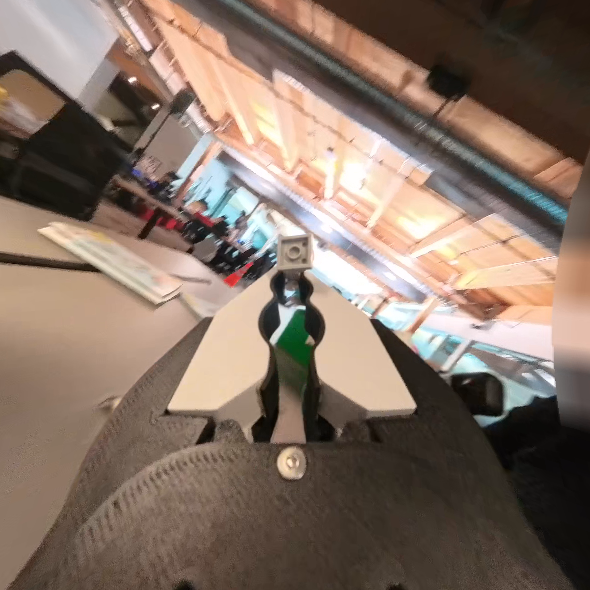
| farther-by pixel (63, 194) vs pixel (485, 586) (feet) | 5.2 |
| viewer distance to pixel (490, 274) (feet) | 14.7 |
| pixel (13, 249) range from camera (feet) | 0.9 |
| distance from camera to pixel (108, 0) (feet) | 12.5 |
| pixel (526, 139) camera distance (feet) | 7.9 |
| line length pixel (526, 139) to pixel (477, 157) (feet) | 2.8 |
